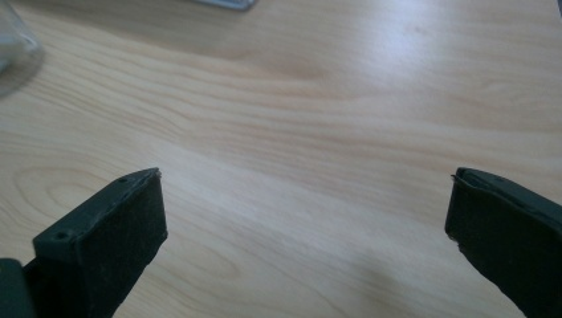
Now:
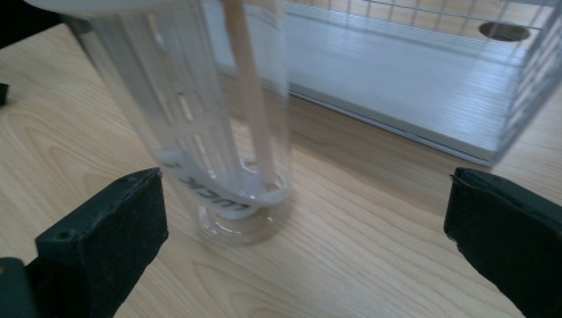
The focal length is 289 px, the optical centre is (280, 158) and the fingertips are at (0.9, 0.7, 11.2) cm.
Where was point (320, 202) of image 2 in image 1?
[72, 59]
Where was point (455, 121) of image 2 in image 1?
out of view
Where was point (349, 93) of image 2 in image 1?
out of view
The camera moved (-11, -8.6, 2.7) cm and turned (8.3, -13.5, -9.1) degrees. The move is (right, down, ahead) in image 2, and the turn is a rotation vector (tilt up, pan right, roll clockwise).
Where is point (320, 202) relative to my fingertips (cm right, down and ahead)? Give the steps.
Match in image 1: (72, 59)
Lens distortion: small
With the camera's turn undone = (72, 59) rotated by (-8.3, 13.5, 9.1) degrees = (179, 91)
Shift in x = 179 - 320 = -141 px
Pixels from centre = 179 - 280 = -101 px
Depth = (focal length × move right - pixels from centre × move ahead) / shift = (289 × (-11) - (-101) × 2.7) / (-141) = (-3179 - (-272.7)) / (-141) = -2906.3 / (-141) = 20.6 cm
Right of the camera = (x - centre x) × depth / focal length = (320 - 280) × 20.6 / 289 = 2.9 cm
Down from the camera = (y - centre y) × depth / focal length = (202 - 158) × 20.6 / 289 = 3.1 cm
From the fingertips = (right, down, depth) - fingertips = (2.9, 3.1, 20.6) - (0.9, 0.7, 11.2) = (2.0, 2.4, 9.4) cm
Is that point where the fingertips would close? no
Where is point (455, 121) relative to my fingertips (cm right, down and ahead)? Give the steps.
Match in image 1: out of view, so can't triangulate
Depth by eye ≈ 21.8 cm
Right of the camera = (x - centre x) × depth / focal length = (455 - 280) × 21.8 / 289 = 13.2 cm
Down from the camera = (y - centre y) × depth / focal length = (121 - 158) × 21.8 / 289 = -2.8 cm
From the fingertips = (right, down, depth) - fingertips = (13.2, -2.8, 21.8) - (0.9, 0.7, 11.2) = (12.3, -3.5, 10.6) cm
Is that point where the fingertips would close? no
